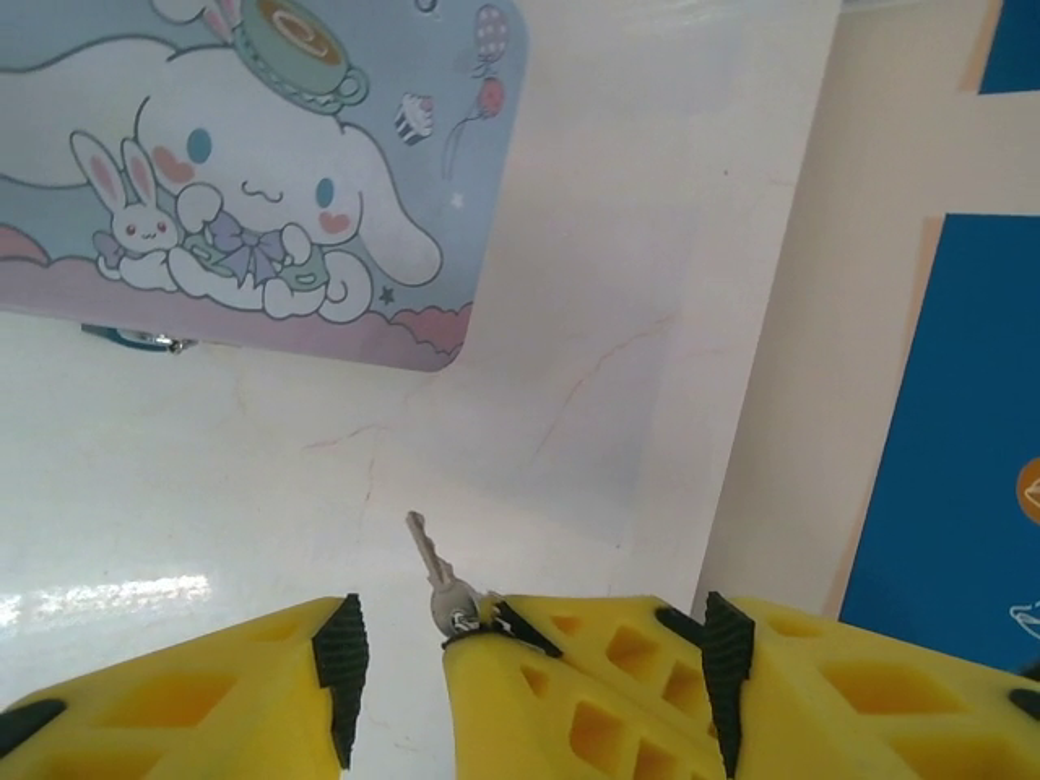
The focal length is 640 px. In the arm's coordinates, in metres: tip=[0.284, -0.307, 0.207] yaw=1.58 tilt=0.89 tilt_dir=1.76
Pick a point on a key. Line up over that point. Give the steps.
Key: pixel (452, 600)
Going straight down, the gripper lands at: (86, 390)
Gap right in the image ≈ 0.017 m
Gap up in the image ≈ -0.021 m
Image right, in the arm's axes = (cos(yaw), sin(yaw)) = (cos(1.58), sin(1.58)) = (-0.009, 1.000)
Image up, in the arm's axes = (-sin(yaw), cos(yaw)) = (-1.000, -0.009)
Move = gap right × image right + gap up × image up = 0.017 × (-0.009, 1.000) + (-0.021) × (-1.000, -0.009) = (0.021, 0.017) m
Target = tip + move = (0.284, -0.307) + (0.021, 0.017) = (0.305, -0.290) m
Distance to move = √(0.021² + 0.017²) = 0.027 m
Already lined up (within 0.02 m)? 0.027 ≥ 0.02, so no
